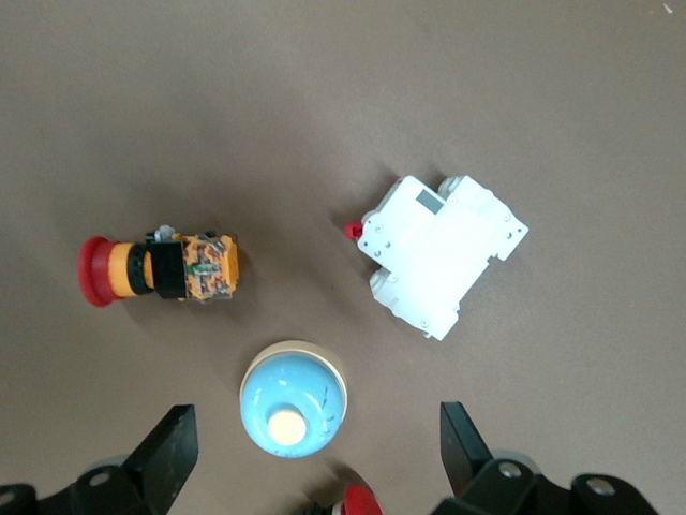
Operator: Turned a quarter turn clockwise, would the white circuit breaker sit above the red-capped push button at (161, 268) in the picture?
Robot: No
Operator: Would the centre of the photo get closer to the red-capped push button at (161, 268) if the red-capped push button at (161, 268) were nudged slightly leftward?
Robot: No
